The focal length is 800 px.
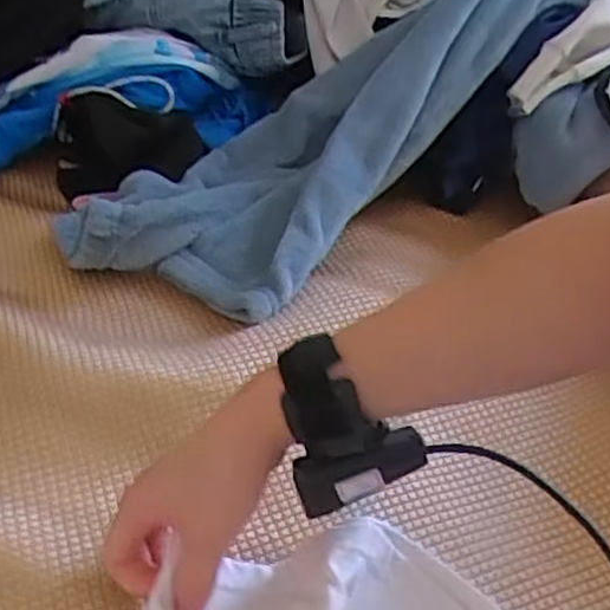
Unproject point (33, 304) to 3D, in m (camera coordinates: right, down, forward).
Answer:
(-0.213, 0.000, 0.630)

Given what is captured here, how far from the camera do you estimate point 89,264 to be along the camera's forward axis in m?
0.645

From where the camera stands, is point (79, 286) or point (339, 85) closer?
point (79, 286)

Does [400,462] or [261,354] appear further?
[261,354]

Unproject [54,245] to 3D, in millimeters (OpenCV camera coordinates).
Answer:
(-209, -50, 672)

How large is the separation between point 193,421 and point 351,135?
29.2 cm

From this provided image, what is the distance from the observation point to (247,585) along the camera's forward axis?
1.424 ft

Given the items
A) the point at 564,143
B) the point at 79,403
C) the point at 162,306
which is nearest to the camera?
the point at 79,403

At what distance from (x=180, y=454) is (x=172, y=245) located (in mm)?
277

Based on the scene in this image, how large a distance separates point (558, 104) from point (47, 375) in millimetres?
486

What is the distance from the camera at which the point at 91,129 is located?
726 mm

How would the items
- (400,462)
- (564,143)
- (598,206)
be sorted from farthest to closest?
(564,143), (400,462), (598,206)

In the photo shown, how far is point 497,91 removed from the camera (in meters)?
0.724

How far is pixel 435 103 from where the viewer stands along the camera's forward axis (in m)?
0.701

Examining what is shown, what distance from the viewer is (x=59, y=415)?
525 millimetres

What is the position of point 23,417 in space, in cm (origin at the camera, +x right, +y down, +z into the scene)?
(-18.5, 7.4, 52.5)

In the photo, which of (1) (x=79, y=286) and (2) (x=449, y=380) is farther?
(1) (x=79, y=286)

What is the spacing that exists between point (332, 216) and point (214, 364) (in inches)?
6.59

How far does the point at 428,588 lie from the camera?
17.36 inches

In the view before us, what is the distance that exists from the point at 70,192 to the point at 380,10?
35.4 cm

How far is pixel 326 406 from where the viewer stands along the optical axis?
375 millimetres

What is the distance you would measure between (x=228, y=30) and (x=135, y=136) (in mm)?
161

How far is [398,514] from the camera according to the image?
0.494 metres
